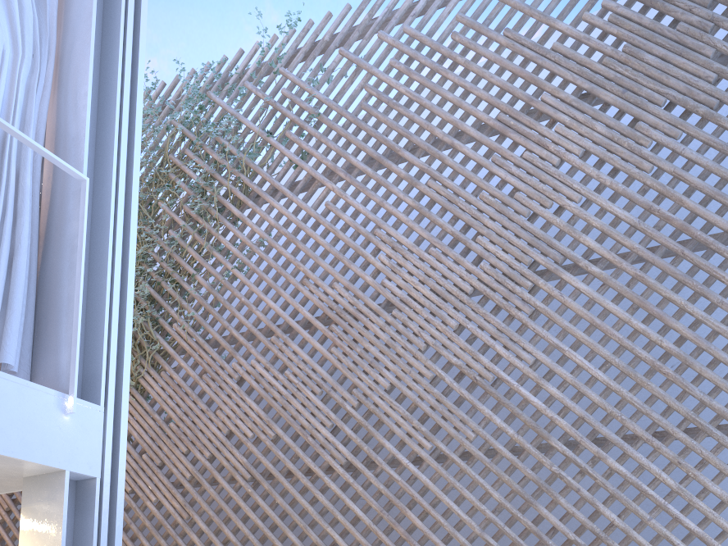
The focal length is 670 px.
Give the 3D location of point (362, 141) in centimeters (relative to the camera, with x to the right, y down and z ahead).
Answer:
(-1, -61, 393)

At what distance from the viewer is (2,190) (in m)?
1.63

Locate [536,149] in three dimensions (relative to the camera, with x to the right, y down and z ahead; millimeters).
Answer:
(752, -488, 3415)

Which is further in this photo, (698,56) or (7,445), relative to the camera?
(698,56)

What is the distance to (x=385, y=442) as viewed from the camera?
3056 mm

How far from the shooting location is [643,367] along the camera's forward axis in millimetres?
3849

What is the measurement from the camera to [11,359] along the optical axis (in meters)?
1.46

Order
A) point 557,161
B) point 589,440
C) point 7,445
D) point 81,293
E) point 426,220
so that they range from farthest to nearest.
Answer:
point 426,220, point 557,161, point 589,440, point 81,293, point 7,445

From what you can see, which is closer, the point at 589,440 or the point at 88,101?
the point at 88,101

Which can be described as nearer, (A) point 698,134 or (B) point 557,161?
(A) point 698,134

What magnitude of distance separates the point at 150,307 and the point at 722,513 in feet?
10.7

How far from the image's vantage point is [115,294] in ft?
5.47

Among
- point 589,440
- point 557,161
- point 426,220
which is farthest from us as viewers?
point 426,220

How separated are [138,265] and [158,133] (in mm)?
800

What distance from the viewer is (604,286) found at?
3055 mm

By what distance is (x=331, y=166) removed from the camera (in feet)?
12.7

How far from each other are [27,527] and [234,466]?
2060 millimetres

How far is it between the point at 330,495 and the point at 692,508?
2543 mm

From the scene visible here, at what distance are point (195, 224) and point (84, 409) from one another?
282 centimetres

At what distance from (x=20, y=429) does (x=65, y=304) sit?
338 mm

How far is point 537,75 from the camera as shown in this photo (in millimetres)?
3683

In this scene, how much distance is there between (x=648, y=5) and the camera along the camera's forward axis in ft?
11.6

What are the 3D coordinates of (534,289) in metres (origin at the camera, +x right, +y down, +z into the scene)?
(0.74, 0.08, 3.18)
